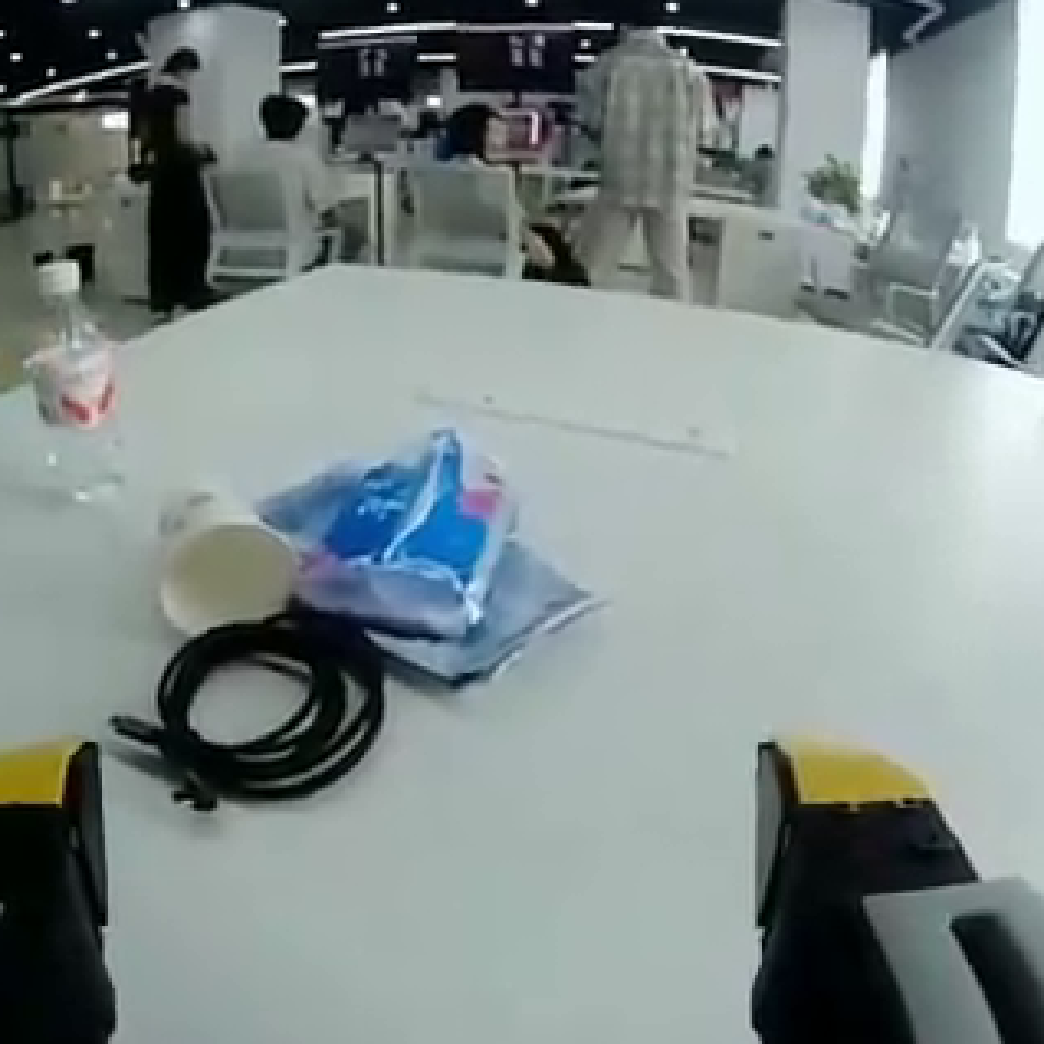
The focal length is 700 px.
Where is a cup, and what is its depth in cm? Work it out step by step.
Pixel: (228, 559)
Endpoints: (162, 563), (297, 563)
Apparent size = 297 − 162 = 135 px
True size ≈ 7.2 cm
Distance from the camera = focal length × true size / apparent size = 700 × 7.2 / 135 = 37.3 cm
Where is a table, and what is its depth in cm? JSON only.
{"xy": [943, 599], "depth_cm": 36.5}
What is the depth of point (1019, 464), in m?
0.55
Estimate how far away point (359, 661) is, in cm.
32.9
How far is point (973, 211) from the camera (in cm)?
345.4
